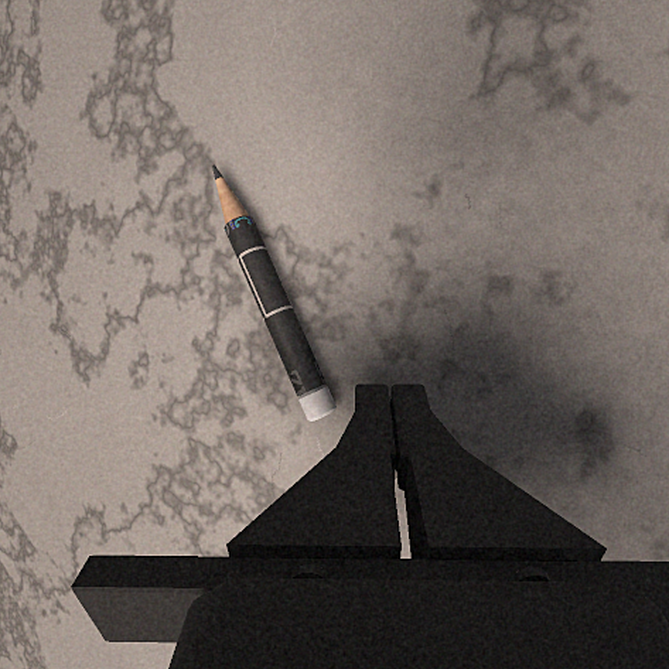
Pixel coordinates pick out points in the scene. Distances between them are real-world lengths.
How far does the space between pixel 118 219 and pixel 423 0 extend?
13.3 centimetres

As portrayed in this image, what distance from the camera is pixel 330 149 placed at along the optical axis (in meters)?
0.13

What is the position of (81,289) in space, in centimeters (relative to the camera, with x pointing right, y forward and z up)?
(-10.9, 17.5, 1.9)

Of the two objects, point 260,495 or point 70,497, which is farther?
point 70,497

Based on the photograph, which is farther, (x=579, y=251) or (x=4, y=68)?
(x=4, y=68)

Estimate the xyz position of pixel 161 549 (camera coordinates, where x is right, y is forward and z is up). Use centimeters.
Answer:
(-7.3, 16.9, -9.1)

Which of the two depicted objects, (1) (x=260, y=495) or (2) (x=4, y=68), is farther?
(2) (x=4, y=68)

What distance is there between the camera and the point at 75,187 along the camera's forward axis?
172 mm

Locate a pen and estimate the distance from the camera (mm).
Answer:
(275,306), 127 mm

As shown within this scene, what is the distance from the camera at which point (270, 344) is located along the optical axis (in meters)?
0.14

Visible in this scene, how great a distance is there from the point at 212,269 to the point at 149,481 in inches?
3.73

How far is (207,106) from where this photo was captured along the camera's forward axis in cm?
14.3

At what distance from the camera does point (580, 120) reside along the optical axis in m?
0.10

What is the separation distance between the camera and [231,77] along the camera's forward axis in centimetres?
13.8

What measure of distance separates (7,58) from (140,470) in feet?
0.62

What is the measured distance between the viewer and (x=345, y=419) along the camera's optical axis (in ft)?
0.43

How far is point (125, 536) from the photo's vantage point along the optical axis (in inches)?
6.97

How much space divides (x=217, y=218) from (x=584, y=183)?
11.6 cm
